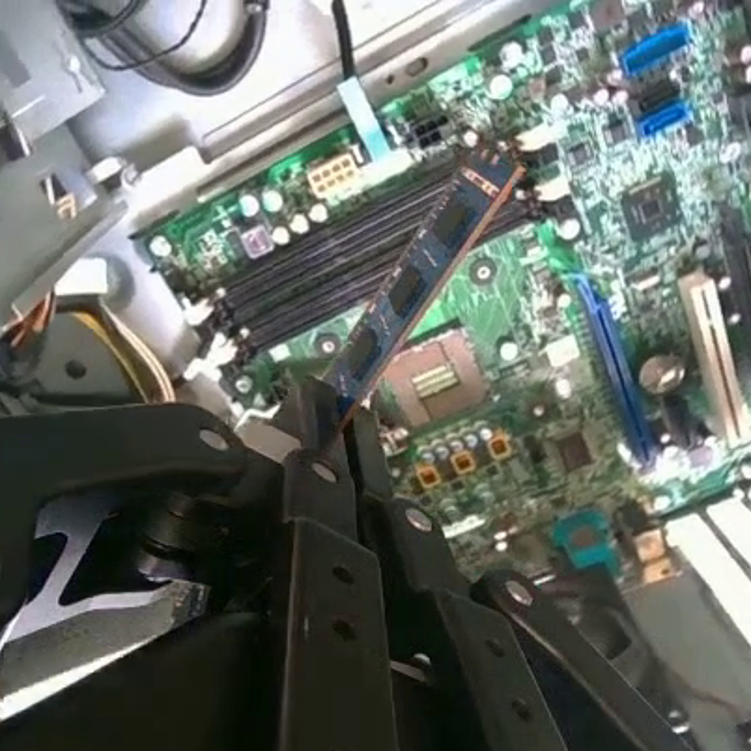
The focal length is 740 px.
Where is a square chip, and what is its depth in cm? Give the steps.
Location: (652, 204)
Edge pixels: (624, 217), (677, 199)
Size in the image = sqrt((677 - 624)^2 + (217 - 199)^2) = 56 px
Actual size ≈ 2.2 cm
Distance = focal length * actual size / size in the image = 740 * 2.2 / 56 = 29.1 cm
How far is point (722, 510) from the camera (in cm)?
37.1
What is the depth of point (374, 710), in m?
0.072
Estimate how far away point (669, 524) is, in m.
0.380
